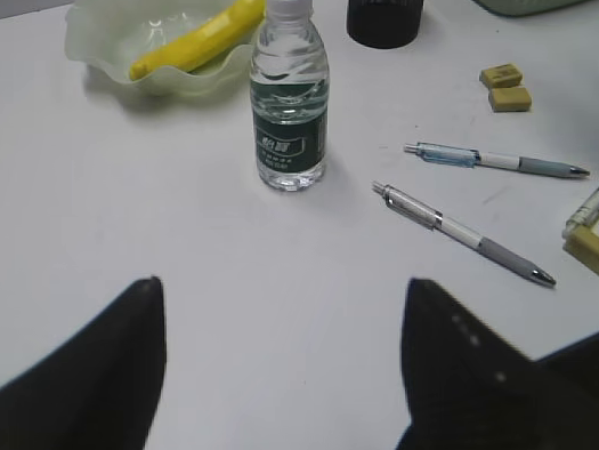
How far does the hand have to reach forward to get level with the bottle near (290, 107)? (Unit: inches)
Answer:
11.0
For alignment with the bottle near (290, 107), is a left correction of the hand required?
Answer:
No
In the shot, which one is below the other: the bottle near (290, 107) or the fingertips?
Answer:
The fingertips
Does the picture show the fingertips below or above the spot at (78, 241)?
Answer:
Below
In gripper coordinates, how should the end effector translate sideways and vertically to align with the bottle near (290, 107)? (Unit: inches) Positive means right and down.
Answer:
[0.4, 1.1]
